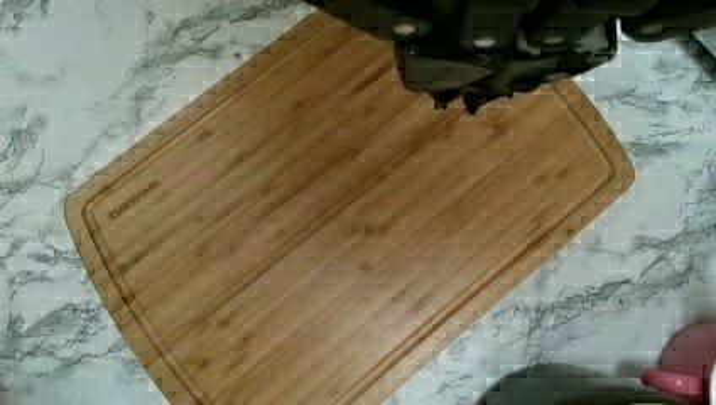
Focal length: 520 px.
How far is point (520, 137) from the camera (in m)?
0.44
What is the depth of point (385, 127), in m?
0.45
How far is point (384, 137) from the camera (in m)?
0.44
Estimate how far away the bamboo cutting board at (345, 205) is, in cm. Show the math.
Real span ≈ 29.3 cm
Edges: (242, 68), (449, 344)
Apparent span = √((449 - 242)² + (344 - 68)²) = 345 px
Depth = focal length × real span / apparent span = 520 × 29.3 / 345 = 44.2 cm
